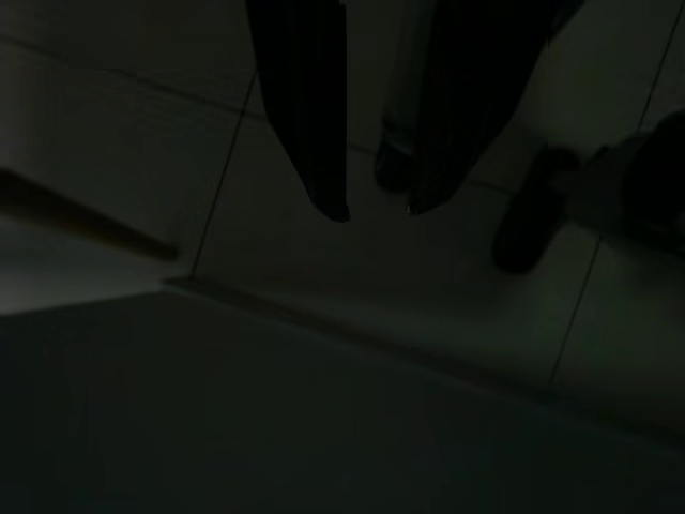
Please tell me the depth of point <553, 297> as seen from the camera. (Unit: millimetres) Just the number.
Answer:
596
Range to point <207, 175>? (Unit: millimetres) Just the number.
Answer:
621
Report the depth value at point <238, 94>. (Unit: millimetres) Just the number.
Answer:
610
What's the range from the camera to point <285, 211>? (Unit: millimetres) Just the number.
Answer:
619
Does point <412, 227> fall at a range of less than 400 millimeters from the camera? (Y/N)
Answer:
N.
Need depth of point <209, 212> from the camera. (Unit: millimetres) Just the number.
Answer:
624
Please compute the straight-line distance between point <567, 145> and point <209, 212>. (Unit: millimetres) Just the number.
Answer:
519
